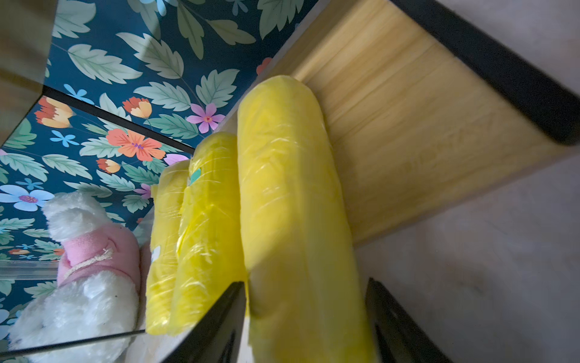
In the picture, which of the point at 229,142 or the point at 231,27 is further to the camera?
the point at 231,27

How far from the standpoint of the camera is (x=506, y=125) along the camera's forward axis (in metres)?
0.084

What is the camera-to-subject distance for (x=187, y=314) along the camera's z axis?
0.108m

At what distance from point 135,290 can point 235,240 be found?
306 mm

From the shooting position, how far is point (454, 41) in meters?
0.107

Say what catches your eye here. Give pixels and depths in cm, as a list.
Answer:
- shelf [408,125]: 10.8 cm
- yellow roll [292,204]: 9.5 cm

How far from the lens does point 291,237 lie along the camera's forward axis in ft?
0.294

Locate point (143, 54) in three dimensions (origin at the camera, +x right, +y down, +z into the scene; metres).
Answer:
(-0.203, -0.148, 0.263)

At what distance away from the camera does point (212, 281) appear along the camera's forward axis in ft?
0.374

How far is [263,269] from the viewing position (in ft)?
0.294

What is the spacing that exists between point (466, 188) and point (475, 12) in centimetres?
10.0

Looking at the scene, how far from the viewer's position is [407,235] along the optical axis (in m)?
0.101

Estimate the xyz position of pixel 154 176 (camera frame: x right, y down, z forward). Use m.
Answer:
(-0.308, -0.001, 0.429)

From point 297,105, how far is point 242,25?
0.204 meters

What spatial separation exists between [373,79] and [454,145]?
2.54 inches

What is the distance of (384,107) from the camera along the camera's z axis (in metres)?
0.121

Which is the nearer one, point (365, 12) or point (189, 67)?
point (365, 12)

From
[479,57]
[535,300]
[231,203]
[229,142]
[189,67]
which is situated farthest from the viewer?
[189,67]
